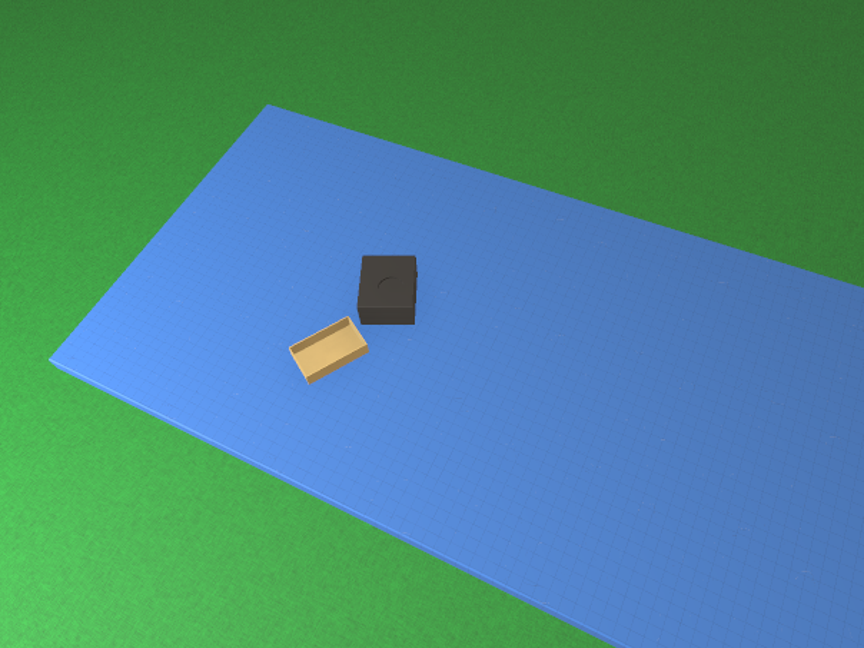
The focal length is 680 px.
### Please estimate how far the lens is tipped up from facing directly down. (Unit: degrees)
32°

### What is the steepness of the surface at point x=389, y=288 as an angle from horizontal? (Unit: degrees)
1°

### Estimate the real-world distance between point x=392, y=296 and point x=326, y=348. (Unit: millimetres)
122 mm

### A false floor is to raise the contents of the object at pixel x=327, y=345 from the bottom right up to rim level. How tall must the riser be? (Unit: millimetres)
21 mm

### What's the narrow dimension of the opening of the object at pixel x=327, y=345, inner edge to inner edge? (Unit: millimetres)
54 mm

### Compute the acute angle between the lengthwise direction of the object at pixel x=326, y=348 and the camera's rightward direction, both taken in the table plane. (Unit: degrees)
32°

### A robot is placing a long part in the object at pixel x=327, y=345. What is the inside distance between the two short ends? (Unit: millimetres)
94 mm

